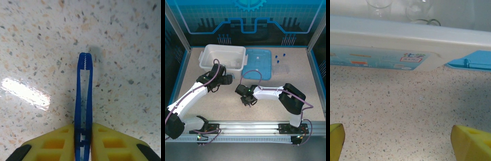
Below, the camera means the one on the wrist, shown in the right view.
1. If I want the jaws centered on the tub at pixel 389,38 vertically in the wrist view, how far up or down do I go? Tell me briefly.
Around 57 mm up, I think.
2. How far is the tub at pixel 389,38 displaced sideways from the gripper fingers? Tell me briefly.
7 mm left or so.
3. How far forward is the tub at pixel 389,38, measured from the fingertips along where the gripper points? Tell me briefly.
I'd say 35 mm.
